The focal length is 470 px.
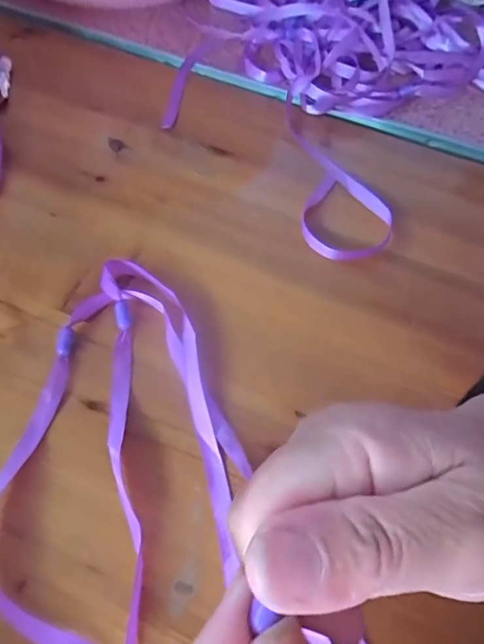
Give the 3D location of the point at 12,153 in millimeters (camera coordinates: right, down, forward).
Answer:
(-168, -123, 341)

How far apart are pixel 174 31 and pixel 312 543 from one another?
19.17 inches

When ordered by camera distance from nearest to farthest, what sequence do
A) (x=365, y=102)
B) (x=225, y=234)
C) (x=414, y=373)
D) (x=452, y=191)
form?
(x=414, y=373) < (x=225, y=234) < (x=452, y=191) < (x=365, y=102)

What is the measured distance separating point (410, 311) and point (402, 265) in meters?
0.04

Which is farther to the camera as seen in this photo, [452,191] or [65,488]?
[452,191]

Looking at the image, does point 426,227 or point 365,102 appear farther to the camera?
point 365,102

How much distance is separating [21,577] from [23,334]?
4.91 inches

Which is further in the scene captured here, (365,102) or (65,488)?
(365,102)

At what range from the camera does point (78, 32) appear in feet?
1.46

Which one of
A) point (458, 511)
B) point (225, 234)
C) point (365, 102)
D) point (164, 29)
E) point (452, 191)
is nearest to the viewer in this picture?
point (458, 511)

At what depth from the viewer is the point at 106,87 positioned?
1.293ft

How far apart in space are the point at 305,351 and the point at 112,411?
4.46 inches

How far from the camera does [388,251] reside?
31.4 cm

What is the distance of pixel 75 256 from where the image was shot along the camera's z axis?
0.29m

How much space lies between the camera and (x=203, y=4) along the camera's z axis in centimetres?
48.1

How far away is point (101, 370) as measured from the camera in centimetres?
25.7

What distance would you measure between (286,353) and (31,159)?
0.24 m

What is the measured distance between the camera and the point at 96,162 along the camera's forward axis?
0.34 m

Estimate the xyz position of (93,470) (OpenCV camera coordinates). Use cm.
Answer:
(-7.2, 7.2, 22.8)

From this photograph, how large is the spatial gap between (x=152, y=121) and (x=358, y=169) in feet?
0.55

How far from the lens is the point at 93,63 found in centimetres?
41.2

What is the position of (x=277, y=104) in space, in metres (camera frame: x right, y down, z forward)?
(0.031, -0.188, 0.404)

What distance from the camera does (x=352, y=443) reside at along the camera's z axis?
124 millimetres
